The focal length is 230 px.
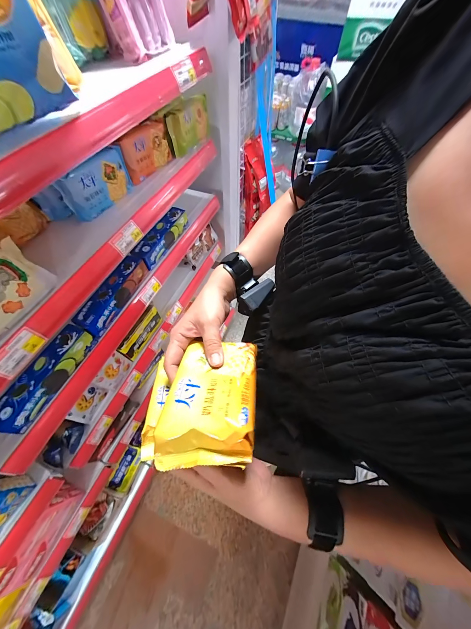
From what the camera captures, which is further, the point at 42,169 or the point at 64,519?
the point at 64,519

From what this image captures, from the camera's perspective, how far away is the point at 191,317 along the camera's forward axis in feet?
0.983

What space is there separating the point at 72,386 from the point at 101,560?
0.867 meters

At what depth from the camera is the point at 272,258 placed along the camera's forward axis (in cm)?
38.0

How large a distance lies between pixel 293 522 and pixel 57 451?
0.584 meters

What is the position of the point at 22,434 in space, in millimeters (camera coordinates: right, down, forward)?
(-402, 225, 432)

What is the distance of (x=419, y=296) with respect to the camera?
5.38 inches

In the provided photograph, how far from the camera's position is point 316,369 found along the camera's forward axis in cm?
17.3

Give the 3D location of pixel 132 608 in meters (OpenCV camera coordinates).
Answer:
(-0.389, 1.114, 0.869)

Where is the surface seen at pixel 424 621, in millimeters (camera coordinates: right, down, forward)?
(292, 473, 354)

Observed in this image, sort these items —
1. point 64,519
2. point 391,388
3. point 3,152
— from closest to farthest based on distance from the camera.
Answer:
point 391,388 → point 3,152 → point 64,519

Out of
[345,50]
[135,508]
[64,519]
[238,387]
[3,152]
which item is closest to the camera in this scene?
[238,387]

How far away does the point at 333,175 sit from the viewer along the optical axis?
0.179 metres

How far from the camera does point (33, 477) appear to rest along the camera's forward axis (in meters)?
0.506

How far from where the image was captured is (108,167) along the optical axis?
46.2 cm

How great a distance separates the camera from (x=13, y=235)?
414mm

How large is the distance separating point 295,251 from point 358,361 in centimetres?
9.8

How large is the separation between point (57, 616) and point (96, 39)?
5.150 feet

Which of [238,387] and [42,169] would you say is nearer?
[238,387]

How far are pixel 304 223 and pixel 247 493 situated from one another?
288mm

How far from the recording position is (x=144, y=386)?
0.860m

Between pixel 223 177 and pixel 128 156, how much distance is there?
41.7 cm

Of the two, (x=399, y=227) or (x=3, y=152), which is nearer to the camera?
(x=399, y=227)
